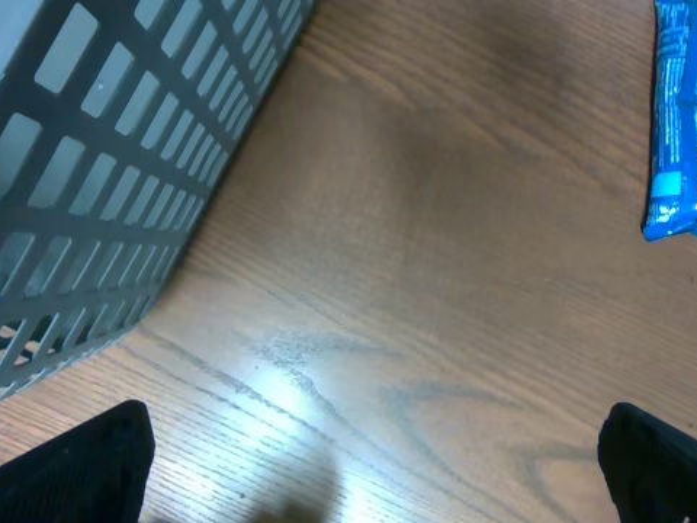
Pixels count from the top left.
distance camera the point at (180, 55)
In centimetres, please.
20.3
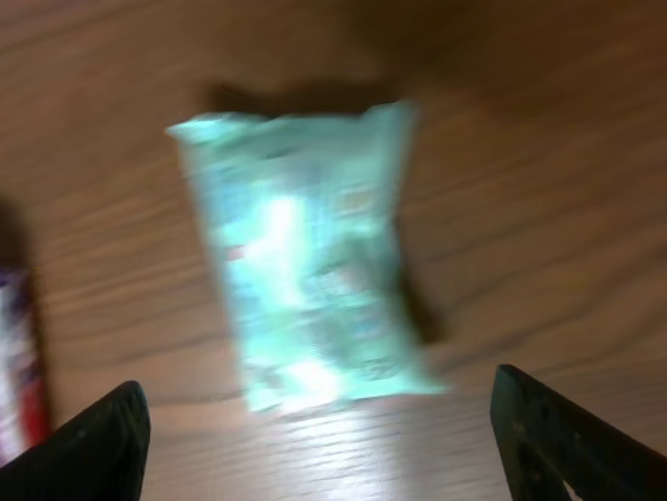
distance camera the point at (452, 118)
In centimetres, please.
17.6
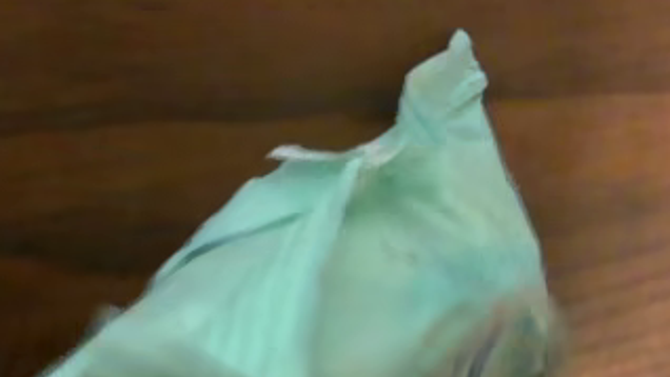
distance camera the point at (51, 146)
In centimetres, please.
8.2
